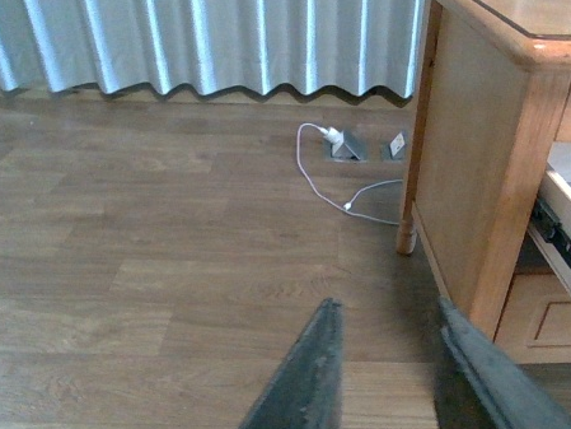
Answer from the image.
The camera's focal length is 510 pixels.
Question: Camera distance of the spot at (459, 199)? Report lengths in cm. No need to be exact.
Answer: 60

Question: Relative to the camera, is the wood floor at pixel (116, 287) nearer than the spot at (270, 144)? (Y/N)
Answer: Y

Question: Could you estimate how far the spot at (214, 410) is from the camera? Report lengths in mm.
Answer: 706

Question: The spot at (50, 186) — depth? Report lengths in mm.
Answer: 1223

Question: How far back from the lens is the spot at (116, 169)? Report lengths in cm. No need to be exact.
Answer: 128

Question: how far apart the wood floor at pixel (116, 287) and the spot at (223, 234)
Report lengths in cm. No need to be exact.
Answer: 23

